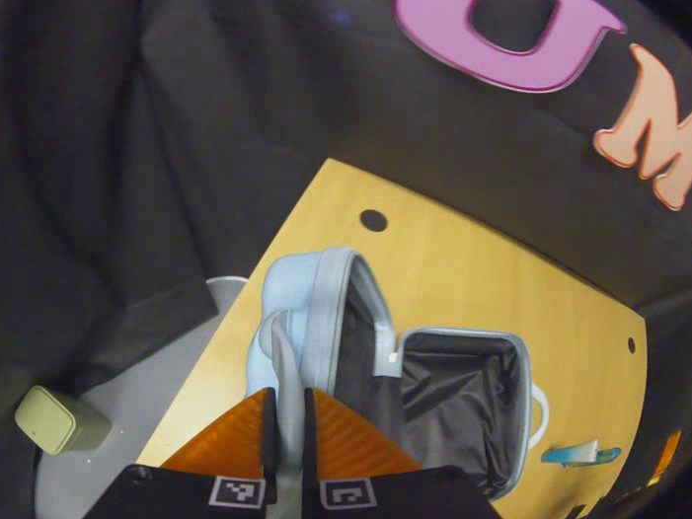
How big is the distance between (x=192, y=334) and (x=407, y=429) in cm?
94.9

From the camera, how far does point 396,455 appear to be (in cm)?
8.5

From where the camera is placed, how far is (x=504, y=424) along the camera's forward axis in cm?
35.9

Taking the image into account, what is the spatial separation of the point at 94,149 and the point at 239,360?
499 mm

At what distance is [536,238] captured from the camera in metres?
0.61

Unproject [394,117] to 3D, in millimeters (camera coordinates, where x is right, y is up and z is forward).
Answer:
(93, 278, 498)

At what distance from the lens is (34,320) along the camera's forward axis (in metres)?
0.42

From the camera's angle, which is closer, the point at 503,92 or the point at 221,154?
the point at 503,92

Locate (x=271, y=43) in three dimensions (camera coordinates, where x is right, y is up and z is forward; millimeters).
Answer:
(-106, 420, 409)

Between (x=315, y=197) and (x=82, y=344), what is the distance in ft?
2.60

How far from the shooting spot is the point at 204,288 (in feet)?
3.33

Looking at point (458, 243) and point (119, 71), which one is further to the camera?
point (458, 243)

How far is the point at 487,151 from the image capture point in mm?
492

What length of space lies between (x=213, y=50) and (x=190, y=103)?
0.15 m

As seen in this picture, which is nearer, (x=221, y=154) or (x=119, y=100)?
(x=119, y=100)

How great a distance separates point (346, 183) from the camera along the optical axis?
62.8 cm

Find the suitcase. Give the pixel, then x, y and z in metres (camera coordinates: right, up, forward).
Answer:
(454, 398), at (0.163, -0.220, 0.395)

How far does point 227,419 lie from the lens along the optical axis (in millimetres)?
100

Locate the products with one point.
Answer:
[580,455]
